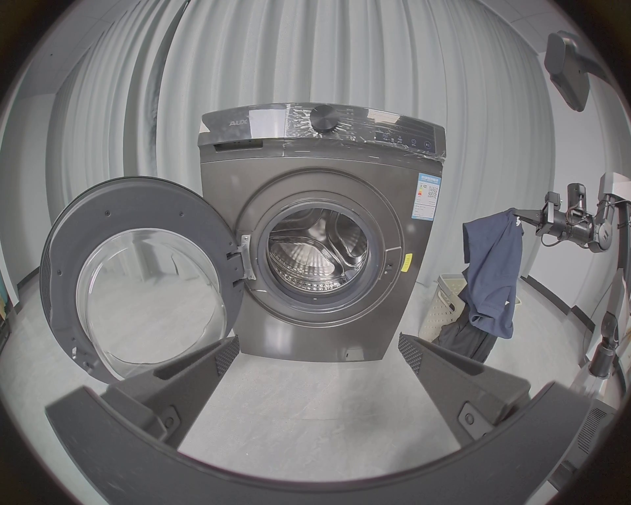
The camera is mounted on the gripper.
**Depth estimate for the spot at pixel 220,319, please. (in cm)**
30.6

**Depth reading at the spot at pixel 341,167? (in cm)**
34.6

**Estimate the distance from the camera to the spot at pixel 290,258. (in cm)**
76.3

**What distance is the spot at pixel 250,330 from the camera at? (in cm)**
56.2

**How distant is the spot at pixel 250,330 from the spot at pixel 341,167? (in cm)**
58.9

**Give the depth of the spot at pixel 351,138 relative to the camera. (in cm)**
31.2

